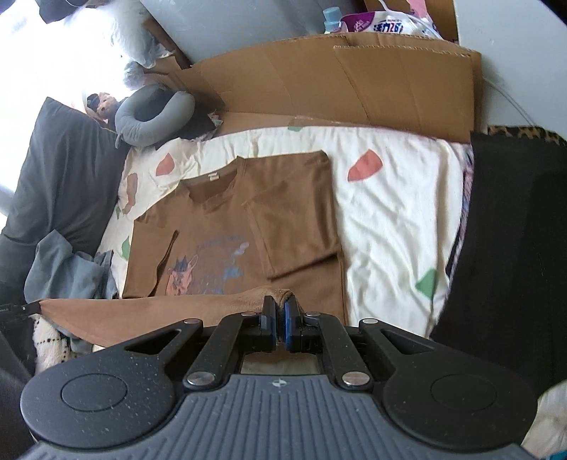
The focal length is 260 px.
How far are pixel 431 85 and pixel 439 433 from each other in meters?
0.473

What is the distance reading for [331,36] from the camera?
1.254ft

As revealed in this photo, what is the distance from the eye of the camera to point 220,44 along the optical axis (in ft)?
1.922

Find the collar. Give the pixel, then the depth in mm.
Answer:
[212,184], 630 mm

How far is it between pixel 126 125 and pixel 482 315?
1034 millimetres

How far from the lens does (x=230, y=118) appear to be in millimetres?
828

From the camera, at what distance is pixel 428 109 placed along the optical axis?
386 millimetres

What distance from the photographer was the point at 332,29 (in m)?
0.446

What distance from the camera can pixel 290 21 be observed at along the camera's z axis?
44.6 cm

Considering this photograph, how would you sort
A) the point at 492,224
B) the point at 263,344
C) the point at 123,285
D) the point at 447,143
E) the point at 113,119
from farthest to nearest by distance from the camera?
the point at 113,119 > the point at 123,285 > the point at 447,143 > the point at 492,224 > the point at 263,344

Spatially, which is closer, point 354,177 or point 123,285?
point 354,177

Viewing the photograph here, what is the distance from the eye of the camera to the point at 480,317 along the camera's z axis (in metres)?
0.228

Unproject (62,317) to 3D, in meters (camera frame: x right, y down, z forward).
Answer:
(-0.188, 0.070, 0.160)

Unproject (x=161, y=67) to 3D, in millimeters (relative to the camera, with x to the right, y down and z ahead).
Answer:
(-418, -598, 710)

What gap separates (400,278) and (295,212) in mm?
223

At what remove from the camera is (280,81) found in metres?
0.582

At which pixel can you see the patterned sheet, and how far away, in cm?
(389,212), 40.0 cm

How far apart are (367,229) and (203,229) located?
1.183 ft

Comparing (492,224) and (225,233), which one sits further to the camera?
(225,233)
